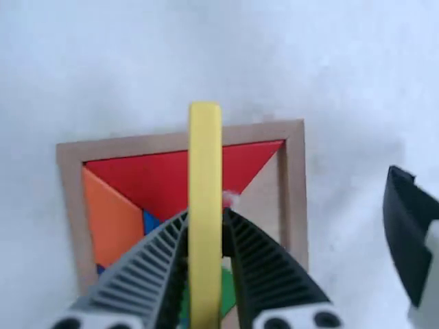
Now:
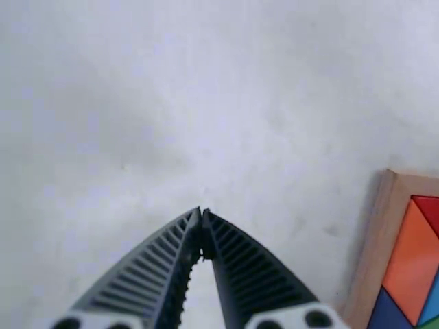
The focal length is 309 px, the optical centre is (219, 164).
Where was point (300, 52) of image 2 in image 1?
out of view
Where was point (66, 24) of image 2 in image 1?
out of view
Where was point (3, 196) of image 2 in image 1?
out of view
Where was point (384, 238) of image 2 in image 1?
[74, 211]
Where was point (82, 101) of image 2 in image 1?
out of view
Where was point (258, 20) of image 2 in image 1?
out of view
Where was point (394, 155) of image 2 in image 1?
[60, 128]
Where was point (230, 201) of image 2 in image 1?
out of view
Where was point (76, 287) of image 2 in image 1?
out of view
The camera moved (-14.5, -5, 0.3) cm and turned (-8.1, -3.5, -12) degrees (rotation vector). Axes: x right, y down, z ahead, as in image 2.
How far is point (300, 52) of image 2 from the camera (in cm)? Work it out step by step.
Same point in image 1: out of view, so can't triangulate
Estimated depth ≈ 13.4 cm
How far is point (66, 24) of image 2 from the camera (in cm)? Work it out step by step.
Same point in image 1: out of view, so can't triangulate
Estimated depth ≈ 13.0 cm
